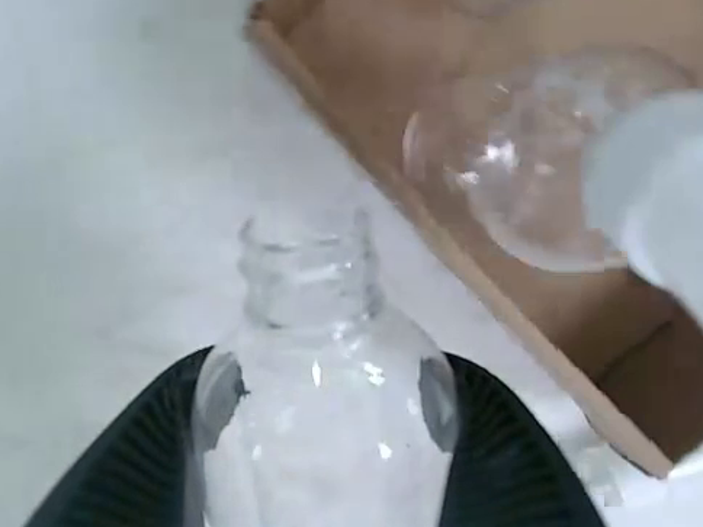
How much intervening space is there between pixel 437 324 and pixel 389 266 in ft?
0.08

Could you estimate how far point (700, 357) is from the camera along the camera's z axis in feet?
0.66

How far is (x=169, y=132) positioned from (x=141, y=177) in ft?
0.05

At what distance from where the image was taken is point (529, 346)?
16.9cm

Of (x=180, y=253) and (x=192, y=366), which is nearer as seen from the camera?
(x=192, y=366)

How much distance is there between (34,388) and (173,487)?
135mm

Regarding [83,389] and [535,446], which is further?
[83,389]

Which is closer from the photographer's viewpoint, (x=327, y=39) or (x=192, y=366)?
(x=192, y=366)

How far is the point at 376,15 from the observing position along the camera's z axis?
191 mm

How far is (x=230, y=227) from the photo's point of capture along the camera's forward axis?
0.20 meters

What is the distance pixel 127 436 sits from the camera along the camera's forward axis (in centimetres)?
9.9

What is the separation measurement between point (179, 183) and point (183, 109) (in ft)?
0.07

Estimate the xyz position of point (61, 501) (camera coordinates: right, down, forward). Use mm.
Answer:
(-38, 31, 84)

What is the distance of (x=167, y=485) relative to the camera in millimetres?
91

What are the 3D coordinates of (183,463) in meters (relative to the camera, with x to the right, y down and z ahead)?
(-0.025, 0.030, 0.096)

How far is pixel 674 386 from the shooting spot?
0.20 metres

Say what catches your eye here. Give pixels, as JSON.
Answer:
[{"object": "uncapped bottle", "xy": [318, 471]}]

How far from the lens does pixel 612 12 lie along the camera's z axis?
0.645 ft
